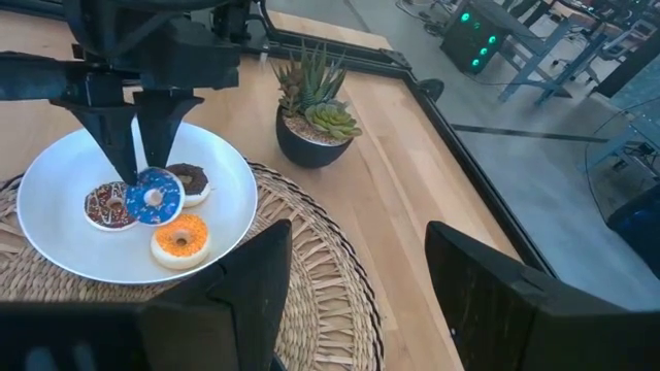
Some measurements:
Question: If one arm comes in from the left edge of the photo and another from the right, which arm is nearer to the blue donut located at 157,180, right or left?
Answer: left

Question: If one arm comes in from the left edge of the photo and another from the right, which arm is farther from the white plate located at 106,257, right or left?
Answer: right

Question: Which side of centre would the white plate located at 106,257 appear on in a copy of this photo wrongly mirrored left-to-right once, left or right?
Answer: right

